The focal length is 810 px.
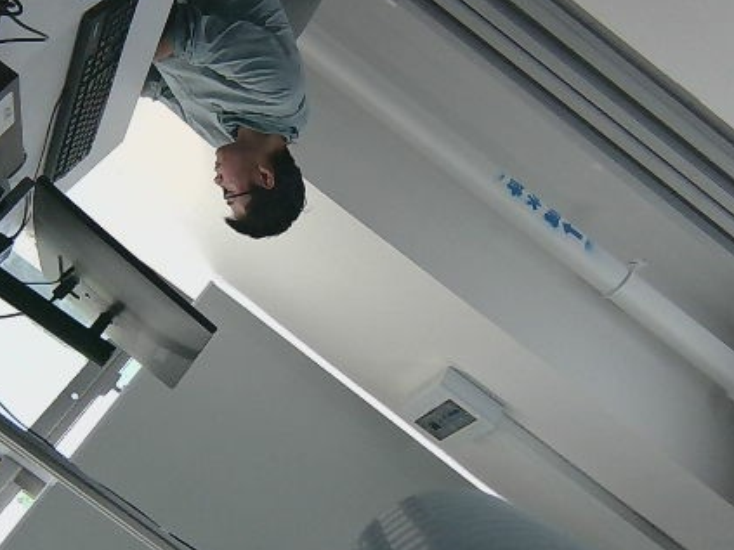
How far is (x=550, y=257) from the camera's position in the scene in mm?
2694

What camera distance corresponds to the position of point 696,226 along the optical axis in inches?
21.52

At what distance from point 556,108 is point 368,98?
6.796ft

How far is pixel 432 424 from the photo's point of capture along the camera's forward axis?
114.34 inches

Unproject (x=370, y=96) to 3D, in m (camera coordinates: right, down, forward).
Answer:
(0.009, -0.557, 2.550)

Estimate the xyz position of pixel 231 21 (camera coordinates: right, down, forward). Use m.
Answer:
(-0.307, -0.574, 1.829)

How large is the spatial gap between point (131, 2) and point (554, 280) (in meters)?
1.754

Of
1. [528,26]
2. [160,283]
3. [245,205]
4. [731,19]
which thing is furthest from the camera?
[731,19]

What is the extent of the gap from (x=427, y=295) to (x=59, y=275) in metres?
1.435

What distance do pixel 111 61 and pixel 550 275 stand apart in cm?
169.4

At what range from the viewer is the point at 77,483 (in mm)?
1355

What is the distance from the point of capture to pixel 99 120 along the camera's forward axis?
60.03 inches

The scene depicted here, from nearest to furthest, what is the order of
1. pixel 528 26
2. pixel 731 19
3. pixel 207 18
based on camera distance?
1. pixel 528 26
2. pixel 207 18
3. pixel 731 19

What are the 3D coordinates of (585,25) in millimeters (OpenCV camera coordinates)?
(131, -150, 506)

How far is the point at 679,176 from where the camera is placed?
53.1 cm

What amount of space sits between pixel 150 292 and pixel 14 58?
0.371 metres

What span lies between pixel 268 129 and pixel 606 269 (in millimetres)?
1256

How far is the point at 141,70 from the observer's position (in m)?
1.615

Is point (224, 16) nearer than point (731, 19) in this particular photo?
Yes

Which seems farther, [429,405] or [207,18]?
[429,405]

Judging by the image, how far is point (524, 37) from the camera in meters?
0.509

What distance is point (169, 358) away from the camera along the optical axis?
1.272m

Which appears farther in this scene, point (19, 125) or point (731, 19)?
point (731, 19)
